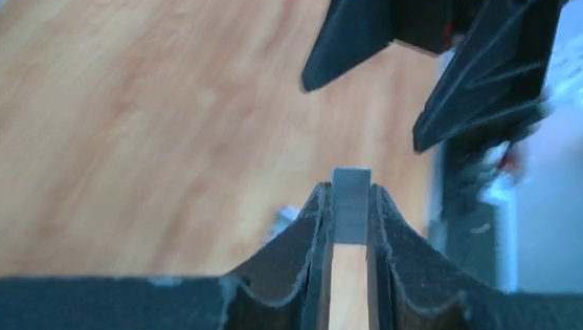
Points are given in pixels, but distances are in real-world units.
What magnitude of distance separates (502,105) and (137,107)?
376 mm

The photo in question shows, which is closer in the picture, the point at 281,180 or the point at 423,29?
the point at 423,29

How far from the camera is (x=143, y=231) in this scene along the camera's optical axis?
1.427 feet

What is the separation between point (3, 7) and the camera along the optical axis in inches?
19.14

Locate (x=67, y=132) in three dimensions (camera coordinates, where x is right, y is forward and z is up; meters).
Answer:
(-0.206, 0.451, 0.031)

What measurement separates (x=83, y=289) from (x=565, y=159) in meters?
0.818

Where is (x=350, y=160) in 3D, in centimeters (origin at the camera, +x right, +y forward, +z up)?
(7.3, 55.0, 0.5)

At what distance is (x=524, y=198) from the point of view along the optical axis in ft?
2.052

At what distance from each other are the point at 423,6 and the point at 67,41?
1.281 feet

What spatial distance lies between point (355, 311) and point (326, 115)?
0.236m

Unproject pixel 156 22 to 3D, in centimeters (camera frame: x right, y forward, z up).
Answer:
(-15.5, 54.4, 16.6)

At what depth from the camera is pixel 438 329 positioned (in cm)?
4.4

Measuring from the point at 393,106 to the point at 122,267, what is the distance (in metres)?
0.388

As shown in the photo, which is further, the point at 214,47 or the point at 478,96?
the point at 214,47

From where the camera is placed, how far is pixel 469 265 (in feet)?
1.752

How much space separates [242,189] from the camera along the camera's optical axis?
48.6cm

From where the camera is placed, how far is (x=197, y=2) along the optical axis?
578 millimetres

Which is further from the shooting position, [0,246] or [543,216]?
[543,216]

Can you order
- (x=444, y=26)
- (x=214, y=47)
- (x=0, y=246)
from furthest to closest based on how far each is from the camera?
(x=214, y=47), (x=0, y=246), (x=444, y=26)

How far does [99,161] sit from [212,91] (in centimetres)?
14.3

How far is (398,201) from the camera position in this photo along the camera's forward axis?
1.794 ft

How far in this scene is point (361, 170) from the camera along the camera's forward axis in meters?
0.143

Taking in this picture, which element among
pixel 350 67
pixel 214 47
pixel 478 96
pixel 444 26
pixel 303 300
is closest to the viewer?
pixel 303 300
